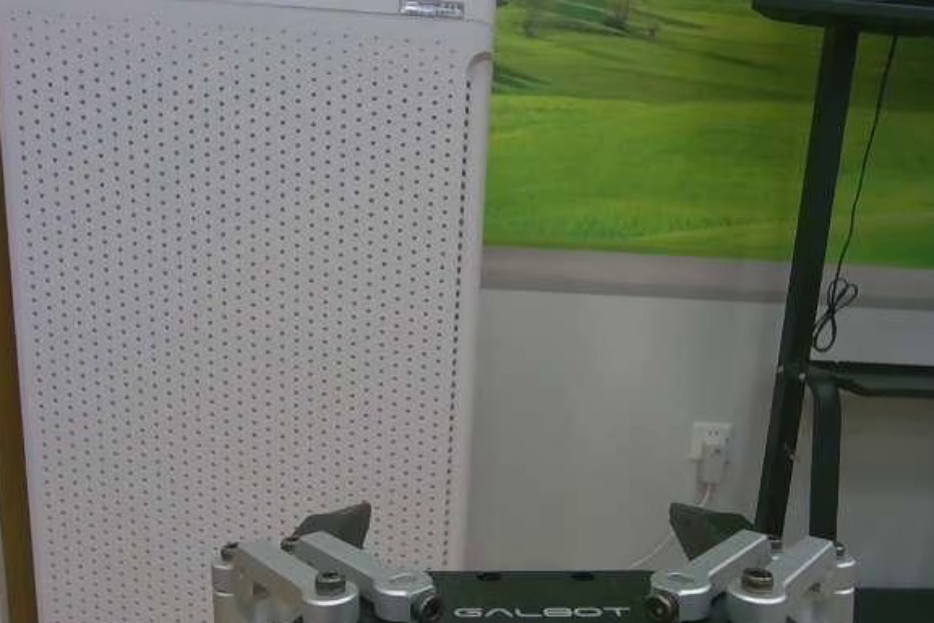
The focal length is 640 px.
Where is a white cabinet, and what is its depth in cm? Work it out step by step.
Position in the image: (235, 344)
Opposite edges: (20, 358), (474, 358)
Size in the image = 474 - 20 = 454 px
Actual size ~ 54.3 cm
Distance = focal length * actual size / size in the image = 640 * 54.3 / 454 = 76.5 cm
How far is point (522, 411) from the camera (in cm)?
133.3
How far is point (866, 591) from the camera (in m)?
1.375
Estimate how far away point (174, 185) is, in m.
0.726
